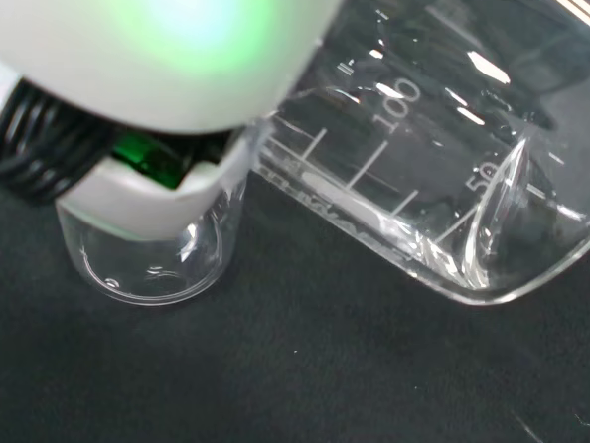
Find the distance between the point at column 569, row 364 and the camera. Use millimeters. About 234 millimeters.
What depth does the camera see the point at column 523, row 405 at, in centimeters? About 22.1 centimeters.
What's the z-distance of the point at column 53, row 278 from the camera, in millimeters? About 217 millimeters.
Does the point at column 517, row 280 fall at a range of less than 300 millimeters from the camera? Yes.
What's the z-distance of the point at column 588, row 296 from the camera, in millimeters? About 253 millimeters.
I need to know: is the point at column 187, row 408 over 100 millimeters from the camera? Yes.
